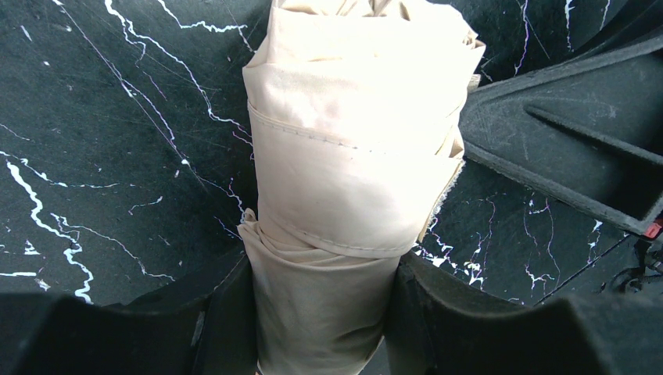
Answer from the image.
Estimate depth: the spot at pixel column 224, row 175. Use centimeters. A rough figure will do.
Looks like 13 cm.

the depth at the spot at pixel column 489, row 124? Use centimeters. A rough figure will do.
I'd say 12 cm.

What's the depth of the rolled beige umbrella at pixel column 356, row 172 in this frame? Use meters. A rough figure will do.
Approximately 0.09 m.

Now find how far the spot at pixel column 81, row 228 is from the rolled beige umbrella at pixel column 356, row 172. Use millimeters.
About 104 mm apart.

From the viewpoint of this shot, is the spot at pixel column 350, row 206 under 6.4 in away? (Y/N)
Y

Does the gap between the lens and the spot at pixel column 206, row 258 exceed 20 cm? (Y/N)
N

